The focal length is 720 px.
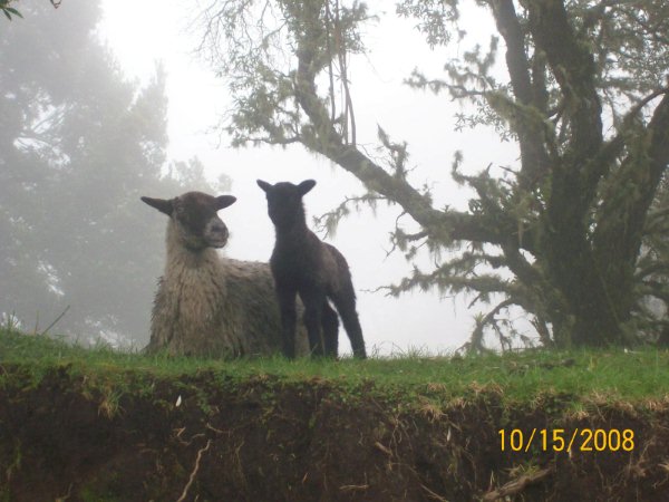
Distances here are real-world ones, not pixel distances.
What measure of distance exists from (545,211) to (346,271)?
377cm

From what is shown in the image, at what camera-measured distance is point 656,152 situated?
1064 cm

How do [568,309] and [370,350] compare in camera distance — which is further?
[568,309]

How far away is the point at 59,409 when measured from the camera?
5.24 metres

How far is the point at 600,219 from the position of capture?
10609 millimetres

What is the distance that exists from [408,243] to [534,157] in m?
2.72

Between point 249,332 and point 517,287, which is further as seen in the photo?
point 517,287

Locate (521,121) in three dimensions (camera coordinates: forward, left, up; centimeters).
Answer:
(1102, -288, 200)

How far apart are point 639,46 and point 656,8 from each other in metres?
1.21

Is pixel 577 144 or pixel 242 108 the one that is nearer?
pixel 577 144

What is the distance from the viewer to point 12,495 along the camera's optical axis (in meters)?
5.09

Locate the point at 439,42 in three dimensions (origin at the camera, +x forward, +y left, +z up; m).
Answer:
(15.80, -2.33, 4.59)

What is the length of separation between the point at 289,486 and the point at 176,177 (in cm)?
2738

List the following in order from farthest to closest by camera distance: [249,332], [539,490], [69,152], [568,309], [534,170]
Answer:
1. [69,152]
2. [534,170]
3. [568,309]
4. [249,332]
5. [539,490]

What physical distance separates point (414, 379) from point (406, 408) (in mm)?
512

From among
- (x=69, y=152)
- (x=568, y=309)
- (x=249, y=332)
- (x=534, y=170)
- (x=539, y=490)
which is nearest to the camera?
(x=539, y=490)

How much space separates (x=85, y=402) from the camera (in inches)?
205

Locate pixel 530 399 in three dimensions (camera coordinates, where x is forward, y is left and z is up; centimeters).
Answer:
(491, -134, -102)

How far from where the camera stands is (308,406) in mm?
5059

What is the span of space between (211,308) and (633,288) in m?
6.66

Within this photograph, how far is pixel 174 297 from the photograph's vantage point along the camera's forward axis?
7734 millimetres

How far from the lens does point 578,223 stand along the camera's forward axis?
415 inches

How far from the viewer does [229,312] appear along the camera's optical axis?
7.79 m
